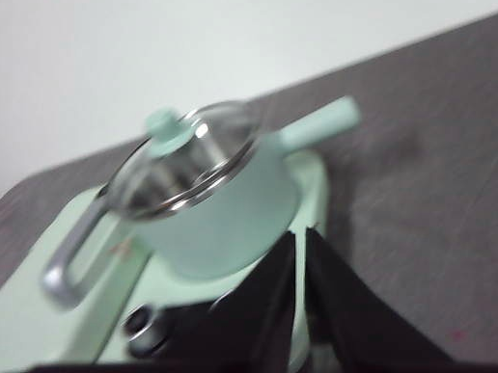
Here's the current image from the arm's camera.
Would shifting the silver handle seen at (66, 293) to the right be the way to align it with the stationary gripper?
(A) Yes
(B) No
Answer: (A)
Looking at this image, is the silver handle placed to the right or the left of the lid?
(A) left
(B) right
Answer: (A)
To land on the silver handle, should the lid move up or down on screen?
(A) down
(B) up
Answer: (A)
